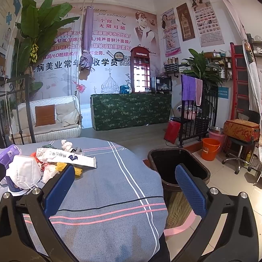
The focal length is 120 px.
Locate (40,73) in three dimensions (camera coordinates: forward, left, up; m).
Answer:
(1.931, 1.912, 1.227)

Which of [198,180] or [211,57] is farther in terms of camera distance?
[211,57]

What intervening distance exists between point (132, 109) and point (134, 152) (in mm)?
1235

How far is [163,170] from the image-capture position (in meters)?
0.61

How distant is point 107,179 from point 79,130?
129.0cm

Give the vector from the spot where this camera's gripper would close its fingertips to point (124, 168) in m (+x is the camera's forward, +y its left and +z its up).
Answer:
(0.232, 0.013, -0.077)

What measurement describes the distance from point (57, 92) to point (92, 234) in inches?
107.28

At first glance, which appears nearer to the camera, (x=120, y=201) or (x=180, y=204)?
(x=120, y=201)

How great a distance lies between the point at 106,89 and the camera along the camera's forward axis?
2.65m

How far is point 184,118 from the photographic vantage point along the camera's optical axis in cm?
157.0

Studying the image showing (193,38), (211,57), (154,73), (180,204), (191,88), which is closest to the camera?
(180,204)

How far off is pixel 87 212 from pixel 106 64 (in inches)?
112.55

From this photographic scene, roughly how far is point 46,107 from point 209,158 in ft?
8.30

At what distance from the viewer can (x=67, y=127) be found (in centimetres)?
141.4

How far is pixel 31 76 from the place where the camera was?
152.1cm

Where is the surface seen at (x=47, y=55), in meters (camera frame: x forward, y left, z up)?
(1.869, 1.785, 1.667)

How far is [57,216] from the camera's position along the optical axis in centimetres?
17.1

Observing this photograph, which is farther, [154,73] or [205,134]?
[154,73]

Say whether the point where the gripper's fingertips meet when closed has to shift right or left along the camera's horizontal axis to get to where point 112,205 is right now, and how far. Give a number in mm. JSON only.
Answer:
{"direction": "left", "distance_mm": 33}

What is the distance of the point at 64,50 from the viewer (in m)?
2.00

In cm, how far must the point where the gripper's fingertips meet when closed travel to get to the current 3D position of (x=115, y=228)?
14.3

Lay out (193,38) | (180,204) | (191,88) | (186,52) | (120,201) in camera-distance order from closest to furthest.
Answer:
(120,201) < (180,204) < (191,88) < (193,38) < (186,52)

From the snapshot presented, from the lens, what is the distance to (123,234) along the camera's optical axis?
0.16 meters

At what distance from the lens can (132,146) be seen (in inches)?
67.34

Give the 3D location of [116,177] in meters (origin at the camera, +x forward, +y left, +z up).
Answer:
(0.321, 0.039, -0.126)

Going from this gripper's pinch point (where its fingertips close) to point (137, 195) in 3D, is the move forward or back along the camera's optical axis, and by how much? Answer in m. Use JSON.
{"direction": "forward", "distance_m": 0.121}

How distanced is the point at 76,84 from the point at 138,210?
2.69 m
